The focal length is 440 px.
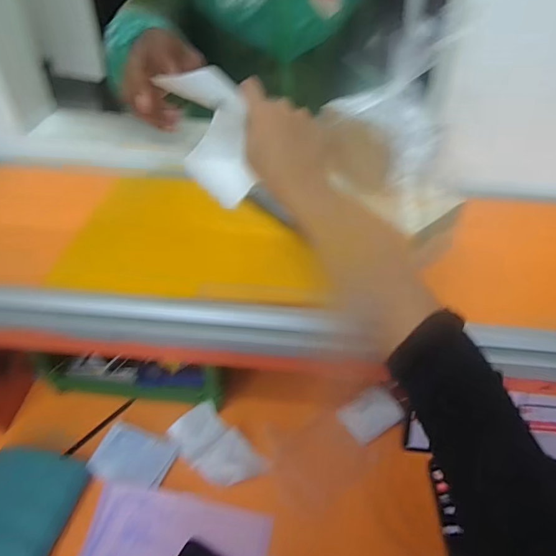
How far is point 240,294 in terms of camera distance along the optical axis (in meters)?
0.637

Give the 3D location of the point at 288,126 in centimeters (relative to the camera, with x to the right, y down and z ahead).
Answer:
(1.0, -13.7, 39.6)

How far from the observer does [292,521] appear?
1.984 ft

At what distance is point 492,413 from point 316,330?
0.387 m

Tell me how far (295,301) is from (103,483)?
379 millimetres

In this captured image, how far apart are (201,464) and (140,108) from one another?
49.8 cm

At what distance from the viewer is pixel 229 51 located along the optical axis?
903mm

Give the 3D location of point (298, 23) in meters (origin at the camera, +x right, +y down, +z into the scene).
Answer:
(0.044, -0.534, 0.918)

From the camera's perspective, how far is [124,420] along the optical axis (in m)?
0.732

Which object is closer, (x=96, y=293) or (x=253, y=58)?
(x=96, y=293)

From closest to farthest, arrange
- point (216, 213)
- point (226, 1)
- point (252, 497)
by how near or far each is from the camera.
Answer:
point (216, 213), point (252, 497), point (226, 1)

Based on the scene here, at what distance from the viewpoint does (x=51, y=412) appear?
718 millimetres

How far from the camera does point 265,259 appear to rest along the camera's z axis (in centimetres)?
63.0

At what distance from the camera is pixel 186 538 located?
0.595 m

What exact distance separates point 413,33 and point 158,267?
395 millimetres

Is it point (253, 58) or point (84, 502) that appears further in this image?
point (253, 58)

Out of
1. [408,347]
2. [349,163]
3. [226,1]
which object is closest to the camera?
[408,347]

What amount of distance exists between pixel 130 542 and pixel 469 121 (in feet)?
2.418

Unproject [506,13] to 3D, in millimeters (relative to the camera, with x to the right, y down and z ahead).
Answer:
(274, -317, 520)

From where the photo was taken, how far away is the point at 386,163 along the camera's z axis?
454 millimetres

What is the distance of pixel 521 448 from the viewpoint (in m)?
0.280

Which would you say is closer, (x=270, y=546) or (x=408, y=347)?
(x=408, y=347)

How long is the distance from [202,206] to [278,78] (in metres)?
0.528
